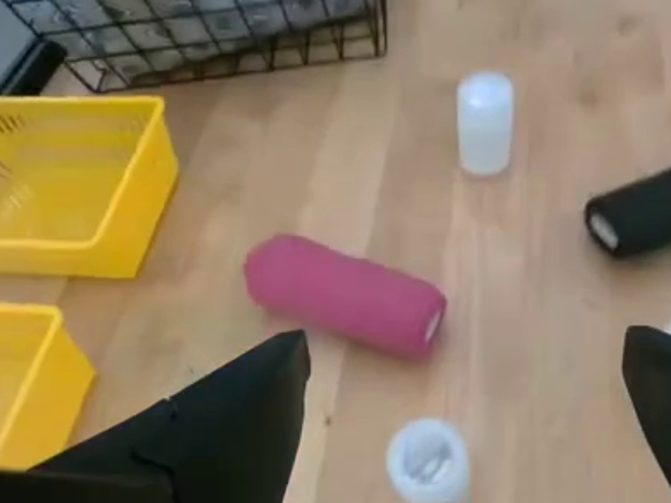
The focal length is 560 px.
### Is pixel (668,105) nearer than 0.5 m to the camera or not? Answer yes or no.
yes

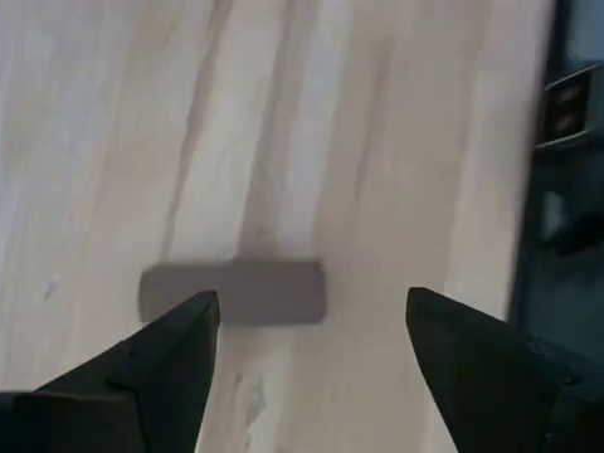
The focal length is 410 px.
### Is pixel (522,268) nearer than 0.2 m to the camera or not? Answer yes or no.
no

